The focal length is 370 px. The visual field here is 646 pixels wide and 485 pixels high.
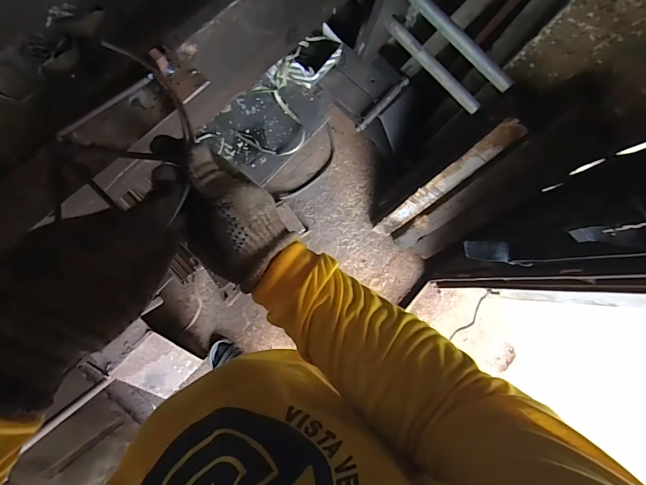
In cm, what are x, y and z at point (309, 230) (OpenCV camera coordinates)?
(-5.0, -4.6, 131.3)

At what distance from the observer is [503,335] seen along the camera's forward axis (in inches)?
54.54

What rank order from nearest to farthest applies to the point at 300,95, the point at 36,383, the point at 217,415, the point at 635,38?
1. the point at 36,383
2. the point at 217,415
3. the point at 635,38
4. the point at 300,95

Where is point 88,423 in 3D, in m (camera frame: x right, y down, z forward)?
(-0.693, 0.533, 1.095)

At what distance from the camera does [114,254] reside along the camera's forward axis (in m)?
0.241

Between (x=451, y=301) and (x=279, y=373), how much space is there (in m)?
1.117

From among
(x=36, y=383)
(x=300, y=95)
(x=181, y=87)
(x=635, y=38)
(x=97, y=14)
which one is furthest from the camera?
(x=97, y=14)

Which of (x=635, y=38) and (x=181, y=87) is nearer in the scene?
(x=181, y=87)

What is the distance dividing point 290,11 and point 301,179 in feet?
2.844

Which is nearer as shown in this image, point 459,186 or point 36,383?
point 36,383

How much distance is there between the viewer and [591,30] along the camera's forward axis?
2.149 feet

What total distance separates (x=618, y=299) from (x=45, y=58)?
5.513 ft

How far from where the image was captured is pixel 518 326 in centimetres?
137.8

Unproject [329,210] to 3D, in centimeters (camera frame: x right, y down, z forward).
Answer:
(2.1, -11.6, 133.2)

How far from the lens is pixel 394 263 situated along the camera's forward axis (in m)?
1.336

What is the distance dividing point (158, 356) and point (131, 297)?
2.927ft

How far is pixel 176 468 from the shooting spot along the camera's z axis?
263 mm

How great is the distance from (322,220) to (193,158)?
1.026 metres

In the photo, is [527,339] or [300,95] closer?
[300,95]

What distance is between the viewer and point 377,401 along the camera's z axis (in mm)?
308

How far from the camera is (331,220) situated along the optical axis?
1.330 m

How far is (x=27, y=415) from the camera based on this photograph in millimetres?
223

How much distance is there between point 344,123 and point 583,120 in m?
0.760
